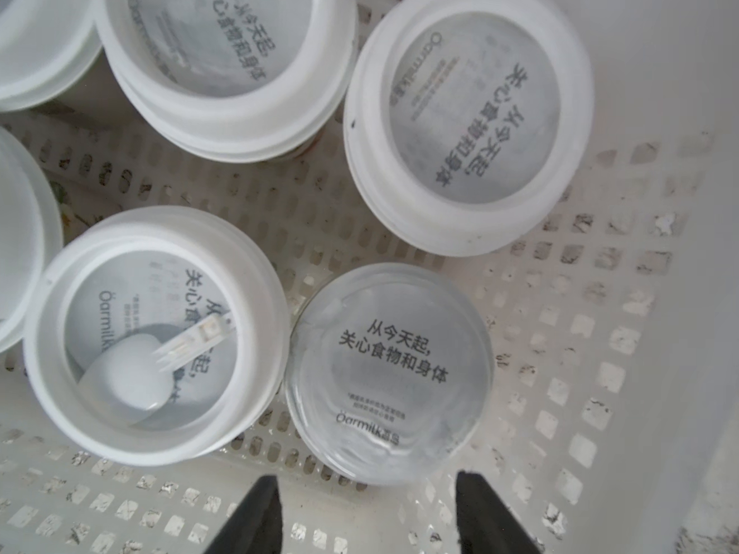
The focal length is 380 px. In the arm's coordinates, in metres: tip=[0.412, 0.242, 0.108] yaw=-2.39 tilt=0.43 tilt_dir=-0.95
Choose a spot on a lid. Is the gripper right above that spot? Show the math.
Lid: at (389, 369)
Going straight down, the gripper lands at: (357, 441)
Offset right in the picture ≈ 0.012 m
Offset up in the picture ≈ 0.023 m
Picture right, in the arm's axes = (cos(yaw), sin(yaw)) = (cos(-2.39), sin(-2.39)) = (-0.731, -0.683)
Picture up, in the arm's axes = (-sin(yaw), cos(yaw)) = (0.683, -0.731)
Move = offset right × picture right + offset up × picture up = 0.012 × (-0.731, -0.683) + 0.023 × (0.683, -0.731) = (0.007, -0.025) m
Target = tip + move = (0.412, 0.242) + (0.007, -0.025) = (0.419, 0.217) m
Length of the move = √(0.007² + (-0.025)²) = 0.026 m
Lined up (within 0.02 m)? 0.026 ≥ 0.02, so no
